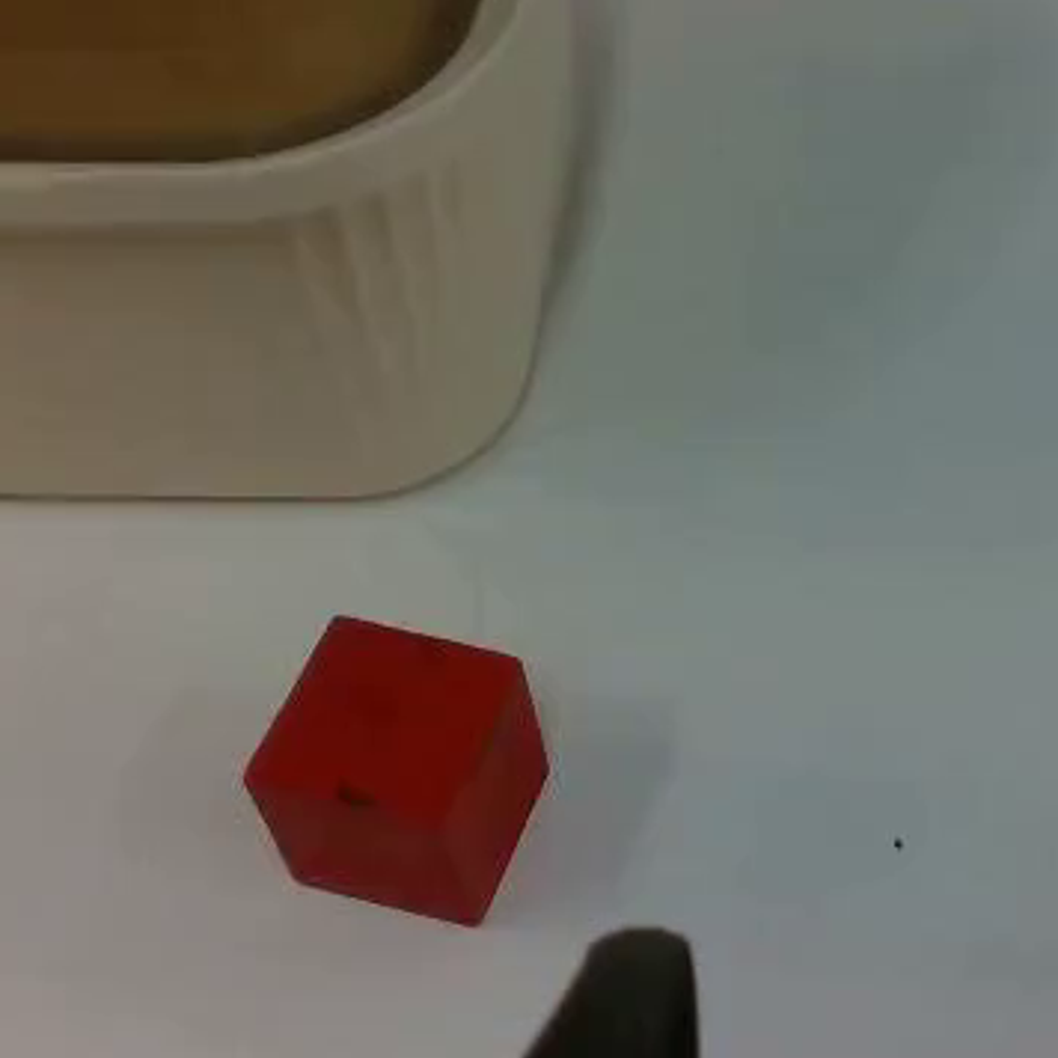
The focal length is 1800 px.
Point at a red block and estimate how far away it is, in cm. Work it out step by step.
Pixel: (399, 768)
Endpoints: (269, 735), (534, 802)
Size in pixels = sqrt((534 - 269)^2 + (802 - 735)^2) = 273 px
Physical size ≈ 7.0 cm
Depth = focal length * physical size / size in pixels = 1800 * 7.0 / 273 = 46.2 cm
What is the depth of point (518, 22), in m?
0.46
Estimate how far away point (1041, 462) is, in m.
0.54
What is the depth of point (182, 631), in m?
0.51
